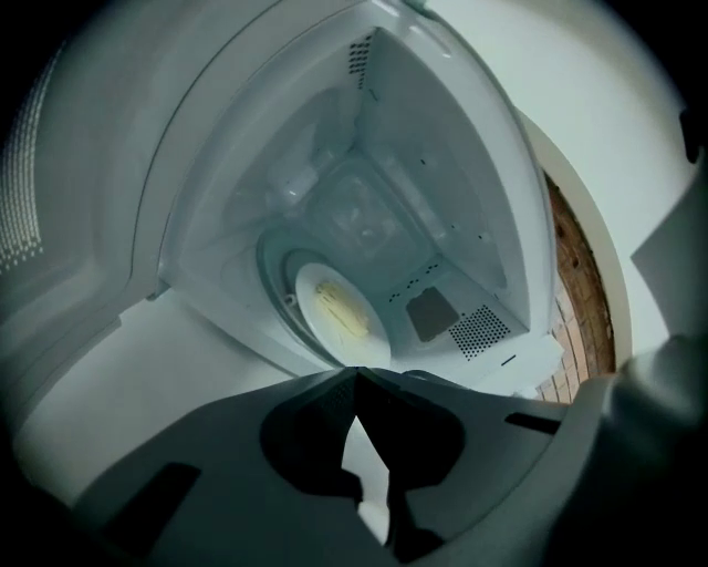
camera-to-surface at (483, 312) distance (cm) = 19
the surface at (363, 146)-the surface at (388, 213) closer to camera = surface at (363, 146)
the surface at (385, 247) z distance from camera (cm) = 34
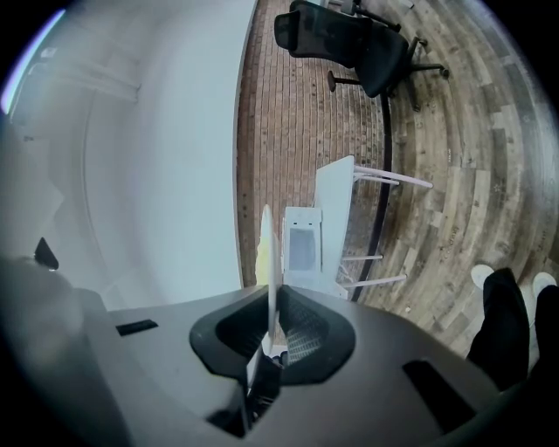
camera-to-surface at (325, 125) distance (cm) = 94
the surface at (169, 292)-the surface at (181, 218) closer to camera = surface at (181, 218)
the surface at (235, 253) z distance from camera (cm) = 115
